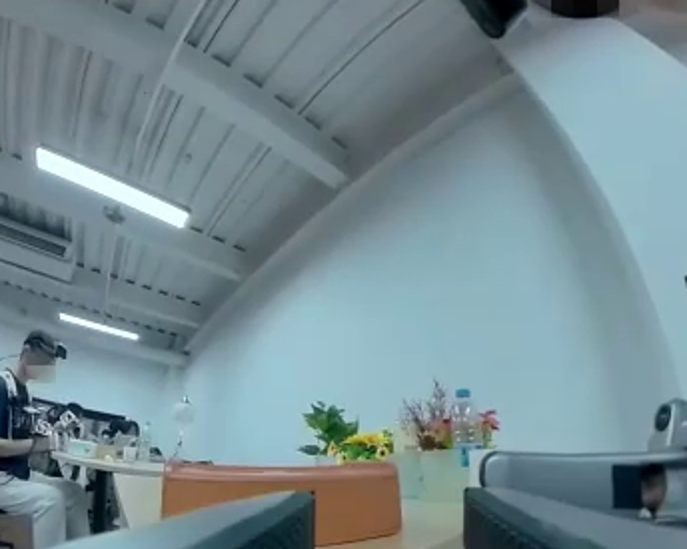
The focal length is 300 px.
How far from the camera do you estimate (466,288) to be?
1.279 meters

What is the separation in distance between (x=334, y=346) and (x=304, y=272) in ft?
2.780

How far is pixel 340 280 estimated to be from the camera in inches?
81.73

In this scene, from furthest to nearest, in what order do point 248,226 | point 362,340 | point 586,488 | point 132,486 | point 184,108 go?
point 248,226
point 184,108
point 362,340
point 132,486
point 586,488

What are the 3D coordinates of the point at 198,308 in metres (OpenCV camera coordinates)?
(-2.256, 0.454, 4.576)

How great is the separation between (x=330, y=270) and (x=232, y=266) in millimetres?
1618

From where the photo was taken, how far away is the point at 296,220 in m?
2.785

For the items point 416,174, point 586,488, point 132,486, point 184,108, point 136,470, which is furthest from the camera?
point 184,108

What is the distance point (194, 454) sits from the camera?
10.775ft

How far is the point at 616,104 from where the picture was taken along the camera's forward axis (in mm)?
727

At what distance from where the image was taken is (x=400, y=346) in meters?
1.442

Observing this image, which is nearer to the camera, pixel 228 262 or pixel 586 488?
pixel 586 488

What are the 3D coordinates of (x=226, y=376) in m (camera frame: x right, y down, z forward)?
(-1.300, 1.054, 3.104)

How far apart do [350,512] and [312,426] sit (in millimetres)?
764

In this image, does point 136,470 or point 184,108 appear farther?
point 184,108

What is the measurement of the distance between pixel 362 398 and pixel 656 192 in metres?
1.496

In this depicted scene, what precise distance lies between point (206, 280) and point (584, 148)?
4175 mm

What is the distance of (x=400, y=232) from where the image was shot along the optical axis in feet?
5.866

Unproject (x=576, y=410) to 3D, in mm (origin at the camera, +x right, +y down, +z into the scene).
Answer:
(752, 409, 726)

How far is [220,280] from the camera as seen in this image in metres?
4.030

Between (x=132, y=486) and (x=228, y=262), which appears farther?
(x=228, y=262)

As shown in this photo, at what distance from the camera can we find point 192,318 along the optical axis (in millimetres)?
4466

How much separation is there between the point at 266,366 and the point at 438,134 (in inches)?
84.99
